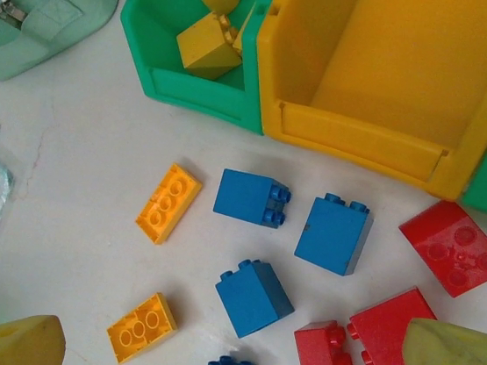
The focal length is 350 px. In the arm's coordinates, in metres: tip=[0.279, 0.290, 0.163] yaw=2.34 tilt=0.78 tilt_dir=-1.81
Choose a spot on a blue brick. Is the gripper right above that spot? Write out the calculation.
Blue brick: at (333, 239)
Going straight down, the gripper lands at: (340, 297)
Error right in the image ≈ 0.003 m
Error up in the image ≈ 0.035 m
Image right, in the arm's axes = (cos(yaw), sin(yaw)) = (cos(2.34), sin(2.34)) = (-0.696, 0.718)
Image up, in the arm's axes = (-sin(yaw), cos(yaw)) = (-0.718, -0.696)
Move = error right · image right + error up · image up = 0.003 · (-0.696, 0.718) + 0.035 · (-0.718, -0.696) = (-0.027, -0.022) m
New position = tip + move = (0.279, 0.290) + (-0.027, -0.022) = (0.252, 0.268) m
Distance to move = √((-0.027)² + (-0.022)²) = 0.035 m
Lined up (within 0.02 m)? 0.035 ≥ 0.02, so no
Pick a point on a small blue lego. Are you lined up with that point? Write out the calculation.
Small blue lego: at (253, 296)
Going straight down, the gripper lands at: (340, 297)
Error right in the image ≈ -0.049 m
Error up in the image ≈ 0.001 m
Image right, in the arm's axes = (cos(yaw), sin(yaw)) = (cos(2.34), sin(2.34)) = (-0.696, 0.718)
Image up, in the arm's axes = (-sin(yaw), cos(yaw)) = (-0.718, -0.696)
Move = error right · image right + error up · image up = -0.049 · (-0.696, 0.718) + 0.001 · (-0.718, -0.696) = (0.033, -0.036) m
New position = tip + move = (0.279, 0.290) + (0.033, -0.036) = (0.312, 0.254) m
Distance to move = √(0.033² + (-0.036)²) = 0.049 m
Lined up (within 0.02 m)? 0.049 ≥ 0.02, so no
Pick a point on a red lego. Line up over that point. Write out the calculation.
Red lego: at (461, 256)
Going straight down, the gripper lands at: (340, 297)
Error right in the image ≈ 0.067 m
Error up in the image ≈ 0.024 m
Image right, in the arm's axes = (cos(yaw), sin(yaw)) = (cos(2.34), sin(2.34)) = (-0.696, 0.718)
Image up, in the arm's axes = (-sin(yaw), cos(yaw)) = (-0.718, -0.696)
Move = error right · image right + error up · image up = 0.067 · (-0.696, 0.718) + 0.024 · (-0.718, -0.696) = (-0.064, 0.031) m
New position = tip + move = (0.279, 0.290) + (-0.064, 0.031) = (0.215, 0.321) m
Distance to move = √((-0.064)² + 0.031²) = 0.071 m
Already lined up (within 0.02 m)? 0.071 ≥ 0.02, so no
